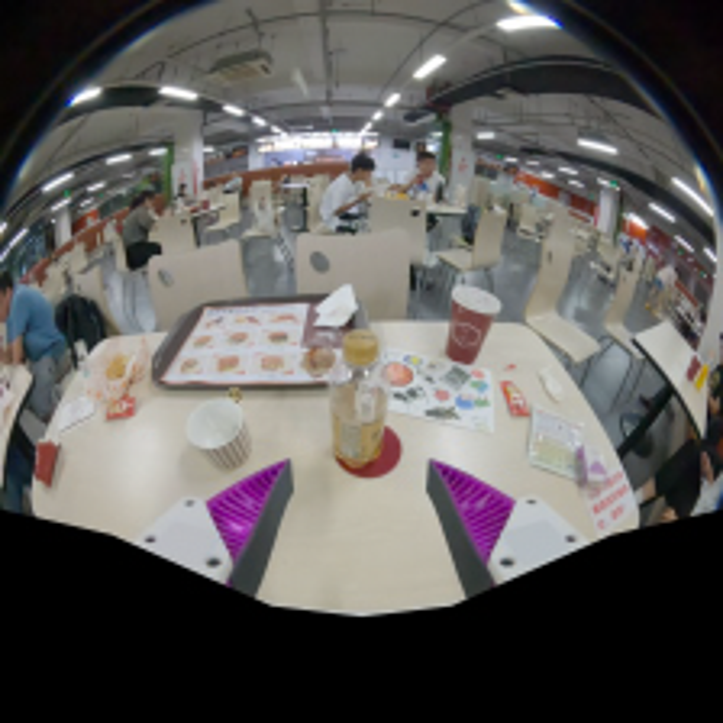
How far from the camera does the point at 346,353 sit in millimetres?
240

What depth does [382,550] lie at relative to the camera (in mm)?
252

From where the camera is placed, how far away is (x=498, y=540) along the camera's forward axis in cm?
6.8

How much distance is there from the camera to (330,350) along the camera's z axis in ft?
1.669

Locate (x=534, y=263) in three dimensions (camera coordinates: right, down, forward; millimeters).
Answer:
(2671, -1514, 3624)

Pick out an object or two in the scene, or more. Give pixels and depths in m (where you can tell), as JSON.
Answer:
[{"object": "white bowl", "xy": [217, 424], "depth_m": 0.351}, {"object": "red coaster", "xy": [388, 456], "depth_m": 0.348}, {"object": "clear bottle", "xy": [356, 414]}]

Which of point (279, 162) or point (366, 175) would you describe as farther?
point (279, 162)

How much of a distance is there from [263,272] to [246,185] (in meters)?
4.455

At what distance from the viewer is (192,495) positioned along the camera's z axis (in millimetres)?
278

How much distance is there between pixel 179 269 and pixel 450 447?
0.855 metres

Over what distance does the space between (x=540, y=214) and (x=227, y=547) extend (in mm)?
4790

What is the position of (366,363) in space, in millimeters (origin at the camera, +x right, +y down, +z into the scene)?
(3, 3, 242)

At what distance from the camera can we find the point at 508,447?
356mm

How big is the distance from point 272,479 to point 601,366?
101.12 inches

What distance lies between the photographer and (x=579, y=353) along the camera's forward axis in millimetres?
1020

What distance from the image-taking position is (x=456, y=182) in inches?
201.06

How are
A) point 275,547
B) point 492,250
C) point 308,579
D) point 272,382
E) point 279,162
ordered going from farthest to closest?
point 279,162
point 492,250
point 272,382
point 275,547
point 308,579
